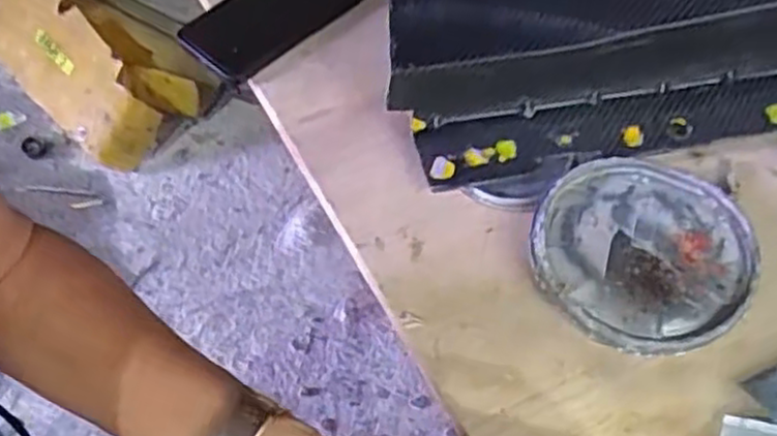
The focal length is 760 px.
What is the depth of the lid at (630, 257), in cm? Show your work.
Endpoints: (530, 256), (760, 256)
Real size ≈ 16.0 cm
Apparent size = 760 - 530 = 230 px
Distance = focal length * real size / apparent size = 760 * 16.0 / 230 = 52.9 cm
